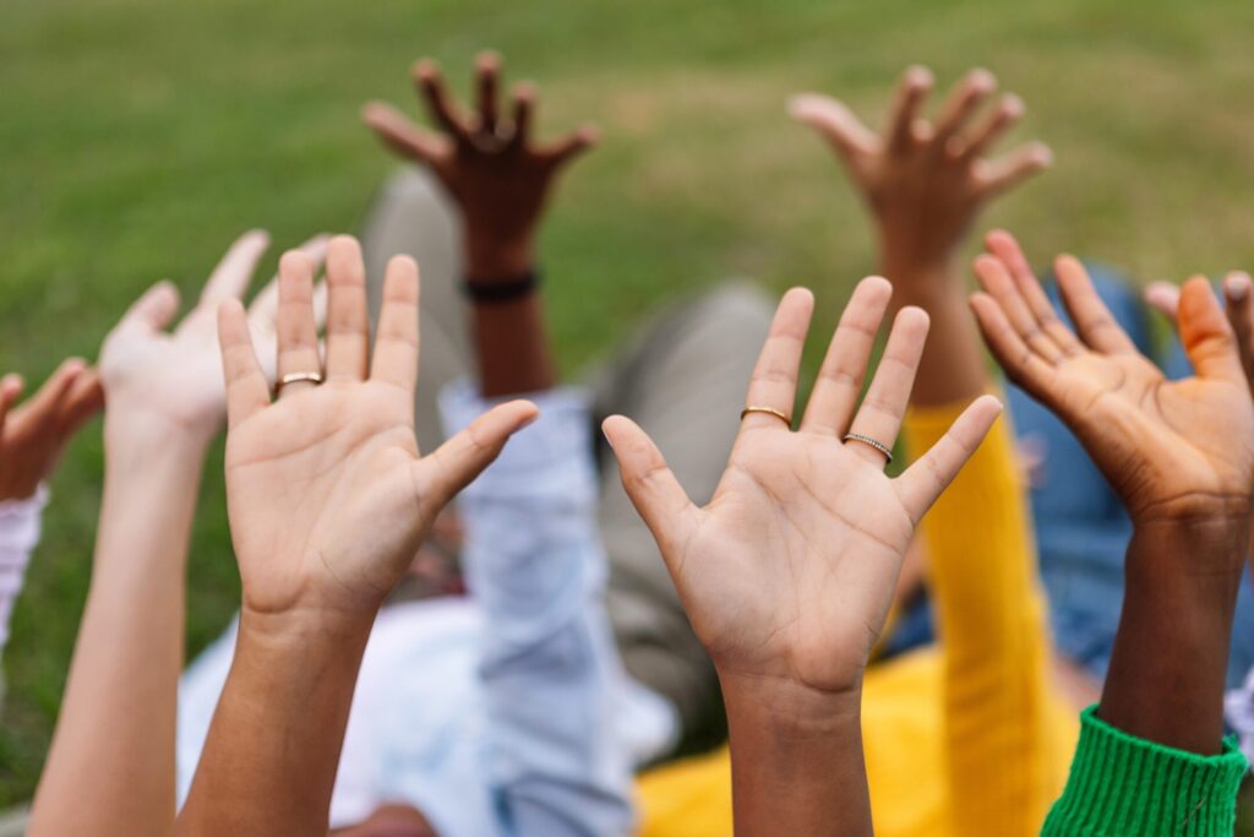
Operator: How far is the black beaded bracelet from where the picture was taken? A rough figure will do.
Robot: 1.4 metres
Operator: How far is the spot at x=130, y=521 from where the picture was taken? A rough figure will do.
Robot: 1.1 metres
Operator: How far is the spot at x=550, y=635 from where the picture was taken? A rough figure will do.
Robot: 1.3 metres
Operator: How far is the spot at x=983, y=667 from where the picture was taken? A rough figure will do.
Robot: 1.3 metres
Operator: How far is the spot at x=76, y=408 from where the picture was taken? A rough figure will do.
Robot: 1.2 metres
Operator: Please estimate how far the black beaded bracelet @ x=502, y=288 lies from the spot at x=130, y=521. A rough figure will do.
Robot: 0.5 metres
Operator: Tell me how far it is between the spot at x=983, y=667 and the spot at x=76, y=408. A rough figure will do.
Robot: 0.7 metres
